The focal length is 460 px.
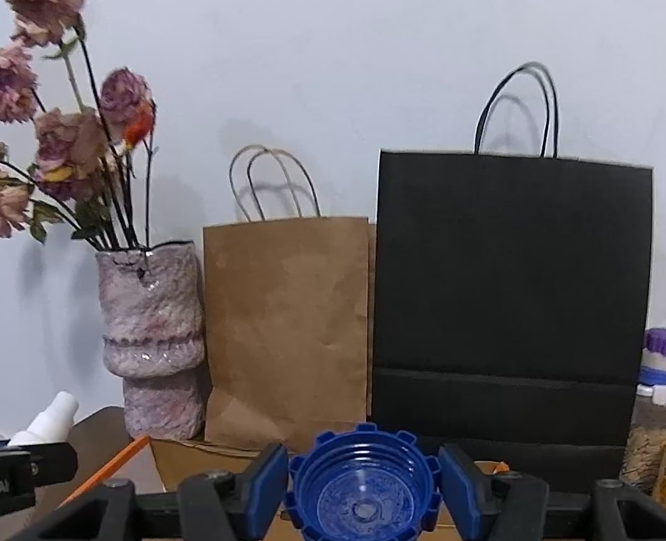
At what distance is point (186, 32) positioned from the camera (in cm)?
56.1

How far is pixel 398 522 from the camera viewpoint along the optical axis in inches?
4.64

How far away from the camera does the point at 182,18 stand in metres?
0.559

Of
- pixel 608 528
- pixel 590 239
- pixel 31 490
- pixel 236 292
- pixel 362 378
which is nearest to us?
pixel 608 528

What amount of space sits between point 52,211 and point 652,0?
75.6 centimetres

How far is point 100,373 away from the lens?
67.4 centimetres

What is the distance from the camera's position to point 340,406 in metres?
0.471

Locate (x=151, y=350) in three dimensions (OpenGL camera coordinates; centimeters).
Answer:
(-20.6, -8.4, -49.0)

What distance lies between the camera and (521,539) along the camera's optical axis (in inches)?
2.41

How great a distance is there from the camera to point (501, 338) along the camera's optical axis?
0.385m

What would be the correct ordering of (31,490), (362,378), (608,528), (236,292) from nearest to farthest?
(608,528) → (31,490) → (362,378) → (236,292)

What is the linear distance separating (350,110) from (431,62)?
0.357 feet

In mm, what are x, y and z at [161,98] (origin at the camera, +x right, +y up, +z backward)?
(-236, 244, -582)

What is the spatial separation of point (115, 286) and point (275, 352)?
0.197 meters

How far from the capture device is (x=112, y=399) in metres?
0.673

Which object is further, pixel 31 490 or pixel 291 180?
pixel 291 180

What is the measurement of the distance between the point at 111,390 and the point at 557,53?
0.782m

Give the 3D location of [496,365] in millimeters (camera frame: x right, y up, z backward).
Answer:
(145, -82, -387)

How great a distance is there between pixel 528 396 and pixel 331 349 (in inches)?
8.01

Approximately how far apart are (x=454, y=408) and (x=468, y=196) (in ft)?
0.630

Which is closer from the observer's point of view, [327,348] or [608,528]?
[608,528]

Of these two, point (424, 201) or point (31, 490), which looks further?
point (424, 201)

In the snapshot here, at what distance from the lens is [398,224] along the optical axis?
1.335 feet
